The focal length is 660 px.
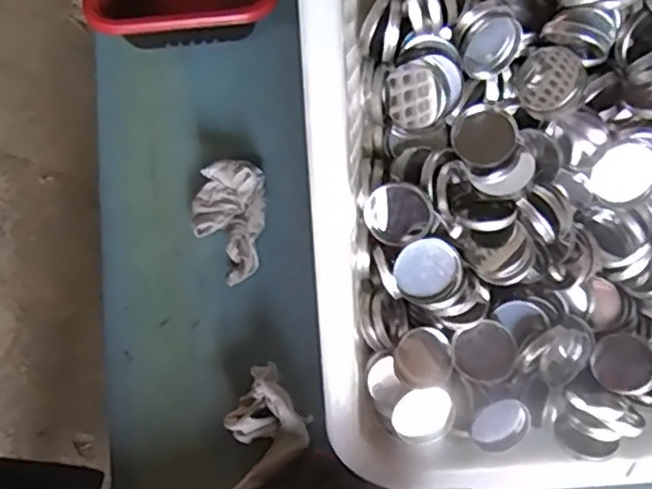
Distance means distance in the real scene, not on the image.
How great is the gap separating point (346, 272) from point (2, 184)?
3.707 ft

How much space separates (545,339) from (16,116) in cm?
124.7

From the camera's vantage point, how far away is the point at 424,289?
352mm

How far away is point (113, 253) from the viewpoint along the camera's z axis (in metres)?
0.49

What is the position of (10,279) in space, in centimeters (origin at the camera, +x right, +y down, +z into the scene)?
(-57.5, 6.3, 118.2)

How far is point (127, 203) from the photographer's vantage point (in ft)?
1.64

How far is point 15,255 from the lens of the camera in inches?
46.99

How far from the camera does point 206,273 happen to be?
0.48 m

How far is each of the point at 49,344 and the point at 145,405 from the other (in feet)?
2.58

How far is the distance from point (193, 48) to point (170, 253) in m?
0.19

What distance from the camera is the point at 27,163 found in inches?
50.29

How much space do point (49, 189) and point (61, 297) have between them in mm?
226

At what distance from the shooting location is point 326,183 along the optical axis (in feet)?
1.01

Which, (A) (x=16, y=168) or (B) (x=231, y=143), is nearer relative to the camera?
(B) (x=231, y=143)

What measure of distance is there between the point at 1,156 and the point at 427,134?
3.800ft

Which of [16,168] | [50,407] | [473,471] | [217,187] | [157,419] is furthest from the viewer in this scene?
[16,168]

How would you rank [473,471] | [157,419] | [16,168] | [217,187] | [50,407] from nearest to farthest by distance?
1. [473,471]
2. [157,419]
3. [217,187]
4. [50,407]
5. [16,168]

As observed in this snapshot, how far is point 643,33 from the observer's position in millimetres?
370

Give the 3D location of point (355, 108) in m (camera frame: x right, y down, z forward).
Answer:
(0.016, -0.073, 0.358)

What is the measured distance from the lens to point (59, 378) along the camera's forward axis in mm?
1116

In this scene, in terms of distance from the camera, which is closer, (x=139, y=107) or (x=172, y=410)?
(x=172, y=410)

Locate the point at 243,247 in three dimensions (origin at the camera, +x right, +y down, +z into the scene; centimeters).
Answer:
(-5.9, 0.2, 47.6)

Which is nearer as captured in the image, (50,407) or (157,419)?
(157,419)
